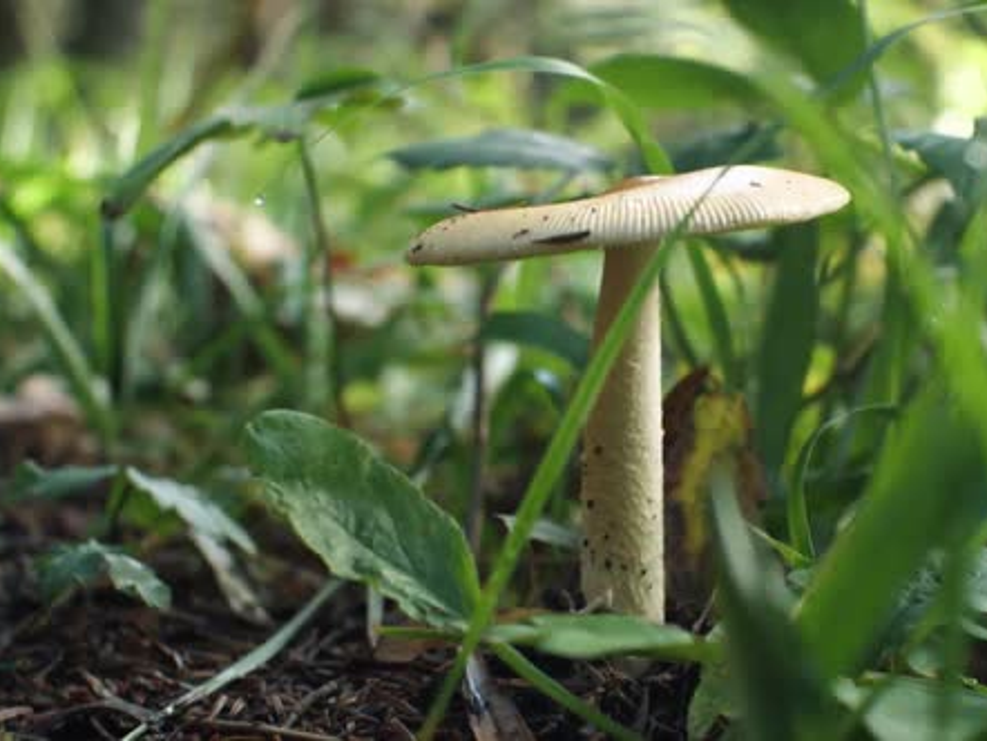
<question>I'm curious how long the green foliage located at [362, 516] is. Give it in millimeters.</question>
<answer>52 mm</answer>
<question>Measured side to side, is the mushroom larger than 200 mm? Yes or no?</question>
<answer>no</answer>
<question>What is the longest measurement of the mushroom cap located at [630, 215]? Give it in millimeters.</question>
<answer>75 mm</answer>
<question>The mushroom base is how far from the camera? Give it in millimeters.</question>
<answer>354 mm</answer>
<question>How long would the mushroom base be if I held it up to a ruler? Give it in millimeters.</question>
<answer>71 mm</answer>
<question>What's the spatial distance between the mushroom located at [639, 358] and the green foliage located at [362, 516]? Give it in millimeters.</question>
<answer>62 mm</answer>
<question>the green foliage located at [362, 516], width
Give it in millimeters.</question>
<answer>21 mm</answer>
